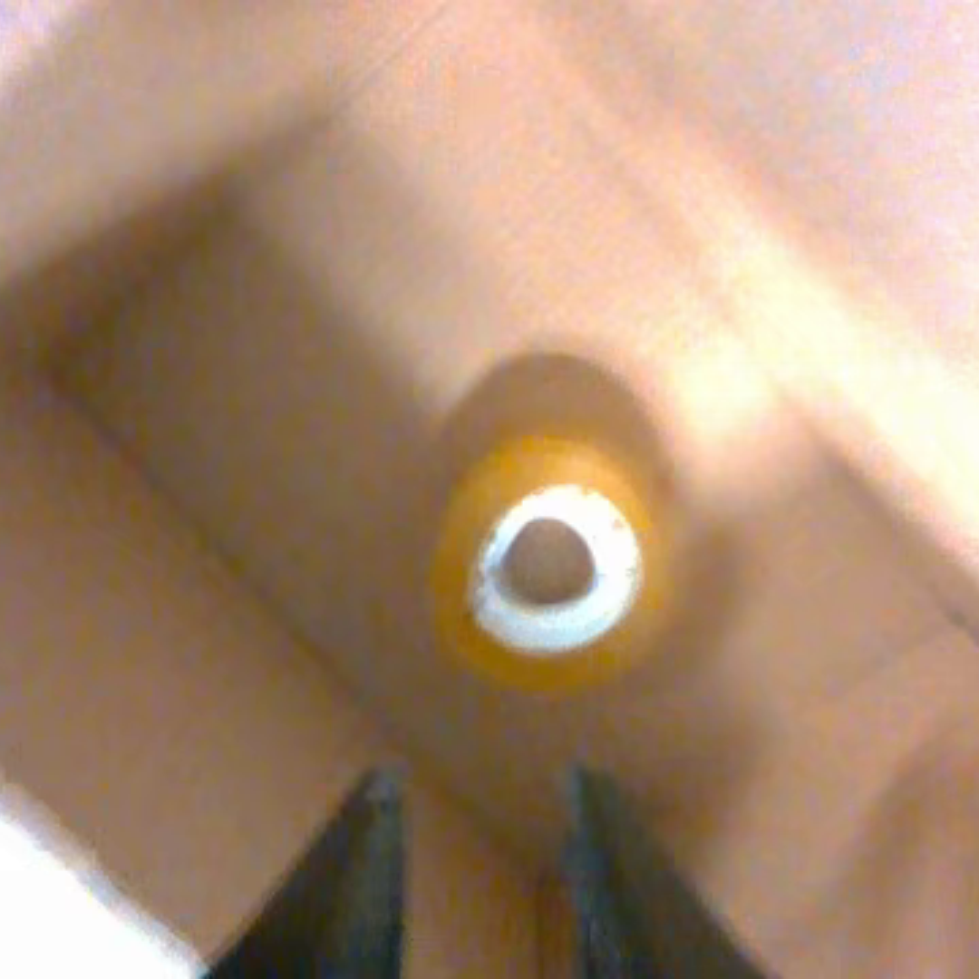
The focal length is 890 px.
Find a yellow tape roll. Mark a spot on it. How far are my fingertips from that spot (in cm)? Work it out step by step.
Where the fingertips would meet: pixel (490, 810), depth: about 9.5 cm
Yellow tape roll: pixel (545, 648), depth: about 21.8 cm
Forward = object depth - fingertip depth = 21.8 - 9.5 = 12.3 cm
Right of the fingertips: about 1.3 cm
Down from the fingertips: about 0.5 cm
Straight-line distance = sqrt(forward^2 + right^2 + down^2) = sqrt(12.3^2 + 1.3^2 + 0.5^2) = 12.4 cm
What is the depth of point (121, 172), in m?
0.15
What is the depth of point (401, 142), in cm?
19.5
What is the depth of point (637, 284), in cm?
20.1
